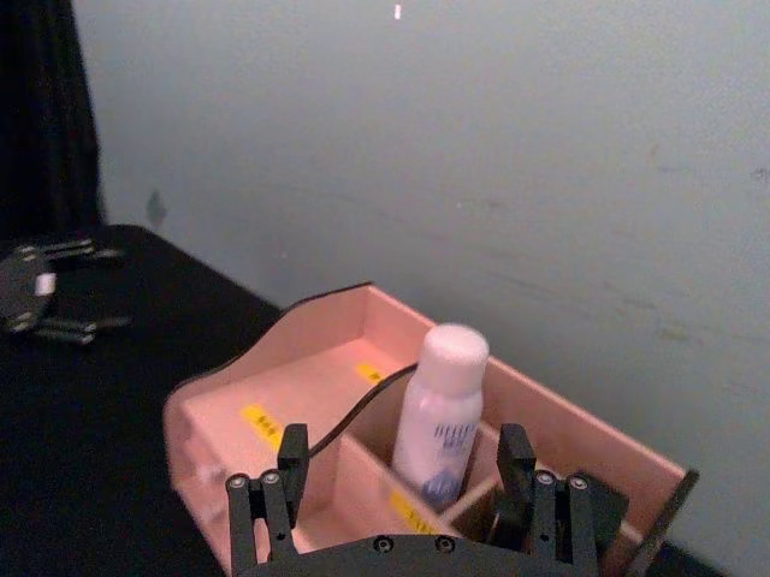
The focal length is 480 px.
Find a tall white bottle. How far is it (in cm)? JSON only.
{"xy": [442, 399], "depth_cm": 24.9}
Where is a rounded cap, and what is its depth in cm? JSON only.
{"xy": [455, 351], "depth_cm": 24.0}
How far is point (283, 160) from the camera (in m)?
0.565
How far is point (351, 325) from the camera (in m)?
0.431
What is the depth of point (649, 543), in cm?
21.0
